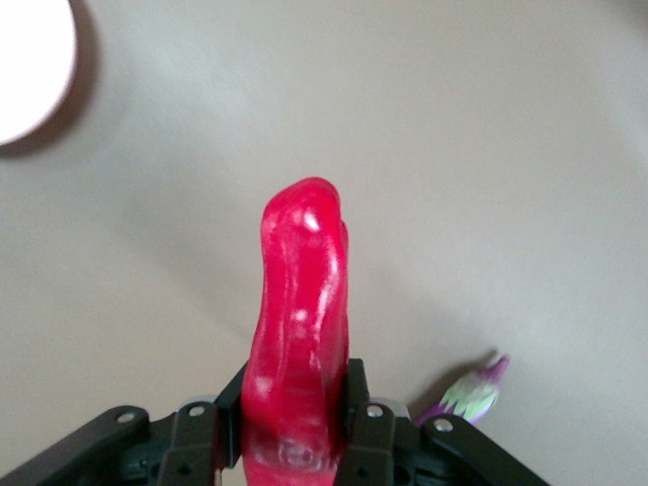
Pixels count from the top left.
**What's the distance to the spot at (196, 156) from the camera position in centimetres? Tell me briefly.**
37.3 cm or so.

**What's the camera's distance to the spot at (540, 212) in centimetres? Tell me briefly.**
Its depth is about 36.8 cm.

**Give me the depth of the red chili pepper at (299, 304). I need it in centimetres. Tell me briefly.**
Estimated at 11.2 cm.

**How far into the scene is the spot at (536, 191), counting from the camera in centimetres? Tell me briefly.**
36.7 cm or so.

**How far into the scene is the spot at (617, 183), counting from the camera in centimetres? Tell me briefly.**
It's about 36.3 cm away.

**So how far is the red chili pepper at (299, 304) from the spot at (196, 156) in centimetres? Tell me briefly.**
~30.4 cm

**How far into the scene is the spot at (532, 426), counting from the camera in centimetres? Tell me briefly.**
It's about 39.0 cm away.

